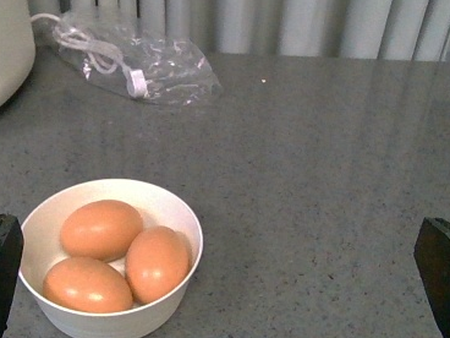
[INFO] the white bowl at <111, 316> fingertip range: 19.0 cm.
